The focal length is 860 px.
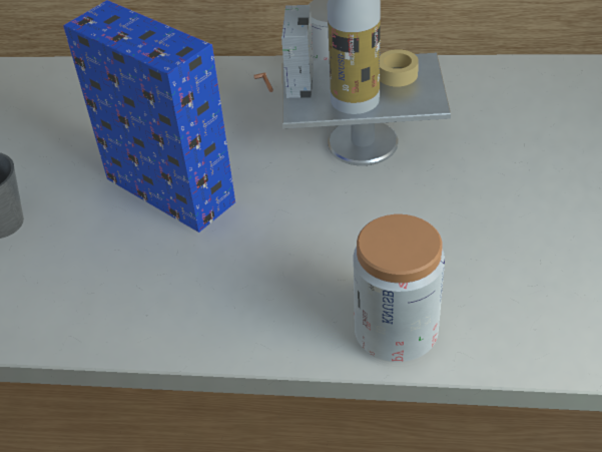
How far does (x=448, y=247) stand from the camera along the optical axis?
0.929 meters

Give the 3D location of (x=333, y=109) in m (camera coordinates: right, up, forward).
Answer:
(0.036, 0.130, 0.975)

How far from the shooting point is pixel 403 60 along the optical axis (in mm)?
1019

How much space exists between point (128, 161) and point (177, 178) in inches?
3.35

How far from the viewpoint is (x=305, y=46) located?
946mm

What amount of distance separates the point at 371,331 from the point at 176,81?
30.2 centimetres

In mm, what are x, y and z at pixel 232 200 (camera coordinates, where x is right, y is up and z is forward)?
(-78, 29, 992)

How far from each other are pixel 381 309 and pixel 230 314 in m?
0.180

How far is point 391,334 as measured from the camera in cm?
78.9

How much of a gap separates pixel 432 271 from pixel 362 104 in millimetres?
275

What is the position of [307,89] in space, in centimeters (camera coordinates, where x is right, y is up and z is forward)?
(0.7, 15.5, 98.5)

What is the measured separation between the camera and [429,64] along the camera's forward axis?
1.027 meters

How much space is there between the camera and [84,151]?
42.70 inches

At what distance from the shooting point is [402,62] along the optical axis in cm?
102.1

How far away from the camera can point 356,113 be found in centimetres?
96.6

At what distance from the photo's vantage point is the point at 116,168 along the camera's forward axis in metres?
1.008

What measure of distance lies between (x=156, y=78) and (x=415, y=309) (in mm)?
331
